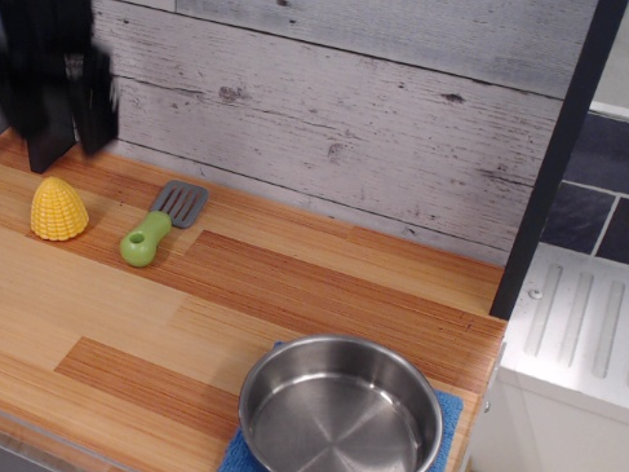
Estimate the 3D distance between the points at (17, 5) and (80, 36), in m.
0.037
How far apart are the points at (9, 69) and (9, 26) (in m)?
0.038
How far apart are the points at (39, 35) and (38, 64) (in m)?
0.037
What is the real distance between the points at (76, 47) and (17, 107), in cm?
7.4
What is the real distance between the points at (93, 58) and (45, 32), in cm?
3.4
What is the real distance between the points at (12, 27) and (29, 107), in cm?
6.5
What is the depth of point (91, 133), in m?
0.450
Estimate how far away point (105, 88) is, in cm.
43.1
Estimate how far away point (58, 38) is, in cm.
43.9
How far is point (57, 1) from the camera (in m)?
0.431
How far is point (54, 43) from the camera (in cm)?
43.7
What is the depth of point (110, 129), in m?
0.471
